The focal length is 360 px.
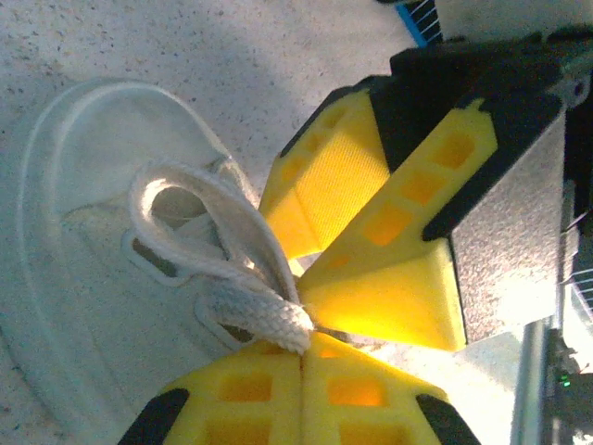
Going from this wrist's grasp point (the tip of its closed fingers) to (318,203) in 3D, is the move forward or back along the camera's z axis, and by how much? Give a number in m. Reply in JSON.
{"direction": "forward", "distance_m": 0.033}

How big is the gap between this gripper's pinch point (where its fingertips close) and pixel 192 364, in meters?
0.033

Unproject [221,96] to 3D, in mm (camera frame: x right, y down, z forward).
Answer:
(-48, -80, 231)

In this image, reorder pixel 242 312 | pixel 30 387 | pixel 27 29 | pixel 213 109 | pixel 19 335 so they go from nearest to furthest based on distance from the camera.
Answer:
pixel 242 312
pixel 19 335
pixel 30 387
pixel 27 29
pixel 213 109

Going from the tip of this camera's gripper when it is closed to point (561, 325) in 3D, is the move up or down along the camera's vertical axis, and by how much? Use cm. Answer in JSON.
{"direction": "down", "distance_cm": 11.1}

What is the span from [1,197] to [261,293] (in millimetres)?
80

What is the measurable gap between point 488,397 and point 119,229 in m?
0.336

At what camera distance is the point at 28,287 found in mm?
97

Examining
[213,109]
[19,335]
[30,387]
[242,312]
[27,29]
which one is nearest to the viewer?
[242,312]

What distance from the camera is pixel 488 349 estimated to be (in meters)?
0.345

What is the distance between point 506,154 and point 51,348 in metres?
0.122

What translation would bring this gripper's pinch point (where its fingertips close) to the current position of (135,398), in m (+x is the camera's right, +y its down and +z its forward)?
(-0.046, 0.015, 0.007)

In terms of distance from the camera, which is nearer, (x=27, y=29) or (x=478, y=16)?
(x=478, y=16)

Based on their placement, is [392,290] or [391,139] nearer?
[392,290]

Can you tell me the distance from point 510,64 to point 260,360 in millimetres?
91

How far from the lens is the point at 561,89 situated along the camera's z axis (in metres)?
0.076

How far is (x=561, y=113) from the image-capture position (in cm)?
7.1

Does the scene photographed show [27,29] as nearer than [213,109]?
Yes

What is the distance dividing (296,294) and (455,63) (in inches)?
3.35

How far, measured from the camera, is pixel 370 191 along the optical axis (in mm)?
135

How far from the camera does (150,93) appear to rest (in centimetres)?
13.4

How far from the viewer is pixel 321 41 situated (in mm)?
350

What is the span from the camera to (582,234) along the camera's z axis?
0.352ft

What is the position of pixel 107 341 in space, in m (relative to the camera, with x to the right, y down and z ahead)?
(-0.053, 0.034, 0.101)

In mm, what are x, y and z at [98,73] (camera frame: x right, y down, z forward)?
(-99, -74, 179)

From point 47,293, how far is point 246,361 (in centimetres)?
6.3

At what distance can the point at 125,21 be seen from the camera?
0.663 feet
